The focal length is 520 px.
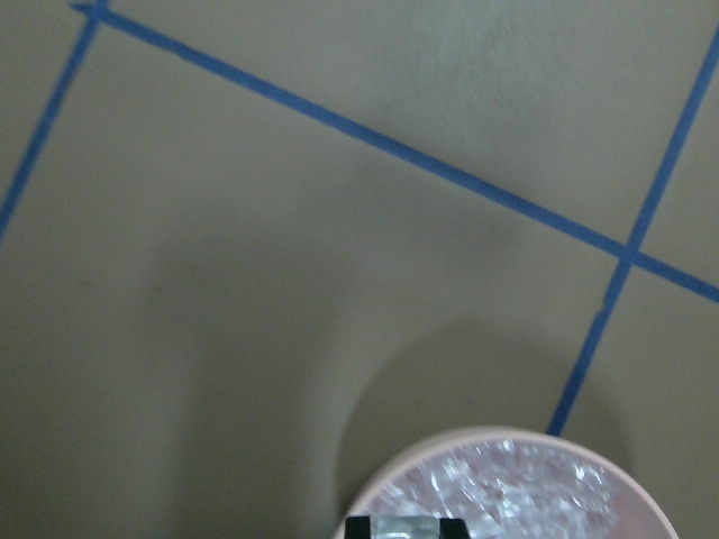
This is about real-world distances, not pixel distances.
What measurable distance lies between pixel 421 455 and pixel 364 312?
0.105 m

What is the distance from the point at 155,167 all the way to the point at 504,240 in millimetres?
255

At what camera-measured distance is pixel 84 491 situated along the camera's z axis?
368mm

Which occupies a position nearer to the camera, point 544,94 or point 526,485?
point 526,485

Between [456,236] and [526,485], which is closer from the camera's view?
[526,485]

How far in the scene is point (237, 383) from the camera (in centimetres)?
36.9

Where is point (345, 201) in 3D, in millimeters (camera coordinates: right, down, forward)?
(-11, -47, 371)

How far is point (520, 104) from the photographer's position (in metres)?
0.373

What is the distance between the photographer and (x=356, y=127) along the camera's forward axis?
0.371 metres

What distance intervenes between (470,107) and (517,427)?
9.12 inches

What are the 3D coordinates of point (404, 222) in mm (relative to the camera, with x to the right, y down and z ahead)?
(32, -32, 371)

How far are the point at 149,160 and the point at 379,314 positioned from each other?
19.7 cm

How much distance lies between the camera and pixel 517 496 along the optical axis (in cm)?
31.7

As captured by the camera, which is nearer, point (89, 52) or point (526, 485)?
point (526, 485)

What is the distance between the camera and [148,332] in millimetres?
369

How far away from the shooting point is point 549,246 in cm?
37.2

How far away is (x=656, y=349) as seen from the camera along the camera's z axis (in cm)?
37.3

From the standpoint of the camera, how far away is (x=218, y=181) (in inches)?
14.58

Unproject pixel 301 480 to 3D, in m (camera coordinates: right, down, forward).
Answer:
(-0.042, 0.151, 0.368)

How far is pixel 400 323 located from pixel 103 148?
0.806ft

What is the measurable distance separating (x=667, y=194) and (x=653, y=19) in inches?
5.04
